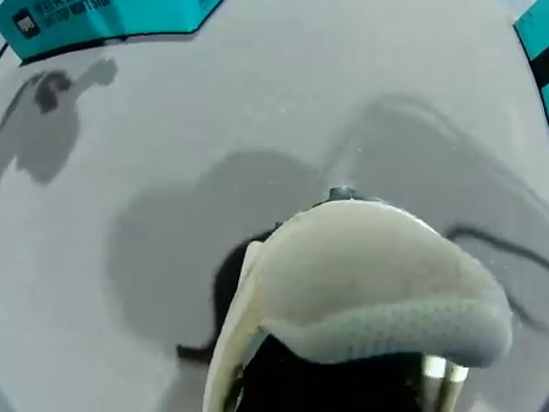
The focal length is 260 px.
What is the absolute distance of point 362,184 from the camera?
15.6cm

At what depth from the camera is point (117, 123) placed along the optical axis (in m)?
0.172

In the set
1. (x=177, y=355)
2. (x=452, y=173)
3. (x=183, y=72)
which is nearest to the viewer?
(x=177, y=355)

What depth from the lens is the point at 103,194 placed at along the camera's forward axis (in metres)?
0.160

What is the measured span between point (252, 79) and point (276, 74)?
18 mm

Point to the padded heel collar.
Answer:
(359,301)

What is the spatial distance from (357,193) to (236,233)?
76 millimetres

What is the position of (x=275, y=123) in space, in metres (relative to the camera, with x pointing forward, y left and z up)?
(0.167, 0.001, 0.054)

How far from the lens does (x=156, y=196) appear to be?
0.518 feet

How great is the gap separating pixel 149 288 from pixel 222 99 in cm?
13.2

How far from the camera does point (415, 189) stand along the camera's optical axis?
15.5 cm

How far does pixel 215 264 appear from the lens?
0.148 m

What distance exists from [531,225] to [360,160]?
17.1 cm

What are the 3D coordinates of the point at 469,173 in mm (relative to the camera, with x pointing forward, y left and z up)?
(157, -144, 28)

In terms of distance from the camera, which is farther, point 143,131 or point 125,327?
point 143,131

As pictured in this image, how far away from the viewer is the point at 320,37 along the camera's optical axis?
0.612 feet

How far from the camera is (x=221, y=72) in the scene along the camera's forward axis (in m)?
0.179

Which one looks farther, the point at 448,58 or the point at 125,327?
the point at 448,58
